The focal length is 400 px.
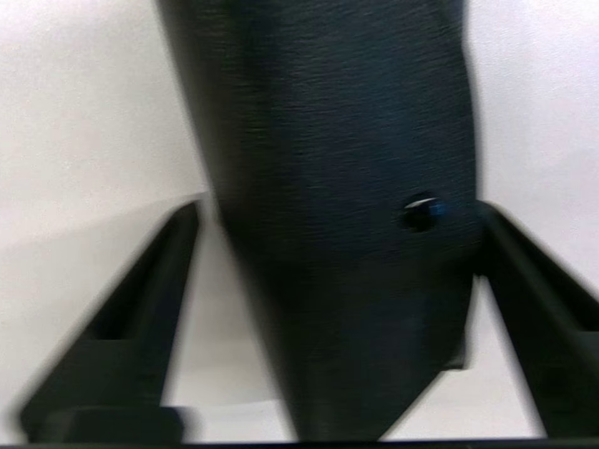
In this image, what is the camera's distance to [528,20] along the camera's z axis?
111mm

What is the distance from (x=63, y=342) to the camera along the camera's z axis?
15.8 cm

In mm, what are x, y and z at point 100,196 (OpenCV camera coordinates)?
(-65, -9, 132)

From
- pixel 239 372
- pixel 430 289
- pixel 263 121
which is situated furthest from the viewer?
pixel 239 372

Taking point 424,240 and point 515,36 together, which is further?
point 515,36

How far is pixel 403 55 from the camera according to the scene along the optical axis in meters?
0.077

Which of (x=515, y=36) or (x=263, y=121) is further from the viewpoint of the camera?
(x=515, y=36)

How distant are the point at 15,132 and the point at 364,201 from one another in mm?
110

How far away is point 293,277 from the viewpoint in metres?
0.092

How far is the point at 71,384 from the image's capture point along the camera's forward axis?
6.6 cm

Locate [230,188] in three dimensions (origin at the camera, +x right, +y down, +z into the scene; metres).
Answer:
(-0.015, -0.008, 0.090)

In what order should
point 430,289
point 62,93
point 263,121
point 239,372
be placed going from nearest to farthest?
point 263,121 → point 430,289 → point 62,93 → point 239,372

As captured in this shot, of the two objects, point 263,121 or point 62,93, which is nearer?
point 263,121

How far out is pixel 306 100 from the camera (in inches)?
3.00

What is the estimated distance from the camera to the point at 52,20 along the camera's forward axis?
110mm

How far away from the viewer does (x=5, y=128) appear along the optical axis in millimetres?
123

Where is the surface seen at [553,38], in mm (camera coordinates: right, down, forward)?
(72, -53, 113)

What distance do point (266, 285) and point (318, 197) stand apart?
1.05 inches

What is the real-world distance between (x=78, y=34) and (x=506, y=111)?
126 millimetres

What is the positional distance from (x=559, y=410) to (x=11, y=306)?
6.89 inches

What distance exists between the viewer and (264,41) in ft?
0.238

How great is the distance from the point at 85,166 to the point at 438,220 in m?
0.107
